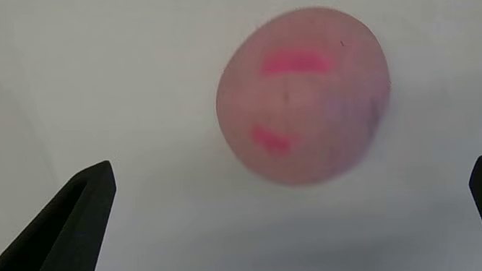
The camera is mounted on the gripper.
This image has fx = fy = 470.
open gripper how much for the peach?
7.5 cm

